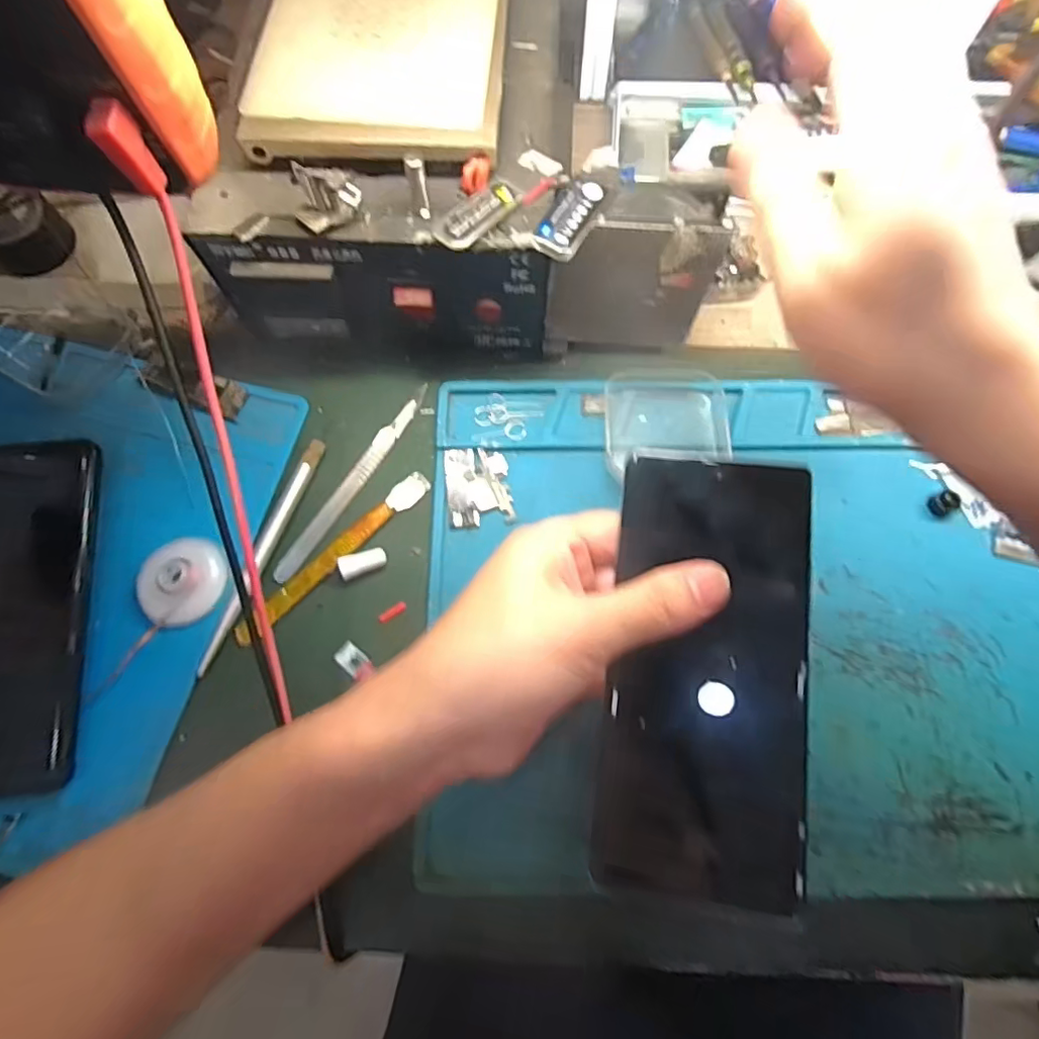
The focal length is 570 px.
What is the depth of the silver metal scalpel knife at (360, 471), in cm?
30.5
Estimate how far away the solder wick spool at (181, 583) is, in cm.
27.9
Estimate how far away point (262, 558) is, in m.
0.283
